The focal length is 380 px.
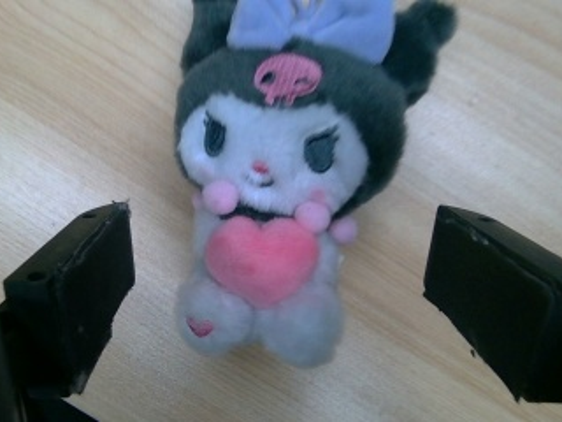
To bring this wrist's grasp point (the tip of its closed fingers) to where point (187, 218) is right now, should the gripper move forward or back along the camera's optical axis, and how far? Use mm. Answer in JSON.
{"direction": "forward", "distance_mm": 39}

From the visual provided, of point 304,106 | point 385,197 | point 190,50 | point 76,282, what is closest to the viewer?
point 76,282

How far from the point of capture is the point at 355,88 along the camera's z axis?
107mm

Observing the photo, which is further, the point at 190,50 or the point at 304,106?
the point at 190,50

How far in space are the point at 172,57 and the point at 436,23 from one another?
9.6cm

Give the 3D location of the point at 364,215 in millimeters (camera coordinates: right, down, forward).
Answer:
(33, 2, 158)

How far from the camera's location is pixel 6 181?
14.3 centimetres

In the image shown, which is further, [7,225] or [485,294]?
[7,225]

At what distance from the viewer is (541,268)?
0.07 meters

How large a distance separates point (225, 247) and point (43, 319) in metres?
0.05

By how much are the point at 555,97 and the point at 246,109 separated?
0.437 ft

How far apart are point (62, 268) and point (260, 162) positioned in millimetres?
58

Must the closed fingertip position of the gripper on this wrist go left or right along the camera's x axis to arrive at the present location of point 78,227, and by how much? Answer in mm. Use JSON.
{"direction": "left", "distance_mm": 44}

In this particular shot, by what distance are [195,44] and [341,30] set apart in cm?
5.1

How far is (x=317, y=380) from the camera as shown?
15.8 cm

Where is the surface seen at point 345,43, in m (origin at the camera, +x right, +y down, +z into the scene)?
(0.018, -0.048, 0.112)

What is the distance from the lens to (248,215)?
111 millimetres

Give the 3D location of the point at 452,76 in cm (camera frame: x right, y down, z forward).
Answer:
(6.8, -5.4, 15.9)

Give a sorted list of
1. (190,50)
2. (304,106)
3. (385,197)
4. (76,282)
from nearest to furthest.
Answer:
1. (76,282)
2. (304,106)
3. (190,50)
4. (385,197)

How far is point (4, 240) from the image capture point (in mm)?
144

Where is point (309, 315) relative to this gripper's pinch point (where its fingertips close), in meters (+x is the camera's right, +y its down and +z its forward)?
(0.009, 0.019, -0.011)

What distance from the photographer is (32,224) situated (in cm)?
14.5

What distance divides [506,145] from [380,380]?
0.357 ft

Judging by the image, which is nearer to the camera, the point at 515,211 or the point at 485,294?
the point at 485,294

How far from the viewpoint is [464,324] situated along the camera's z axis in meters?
0.09

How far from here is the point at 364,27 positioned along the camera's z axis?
11.1 cm

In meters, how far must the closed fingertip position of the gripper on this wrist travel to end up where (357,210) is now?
0.06
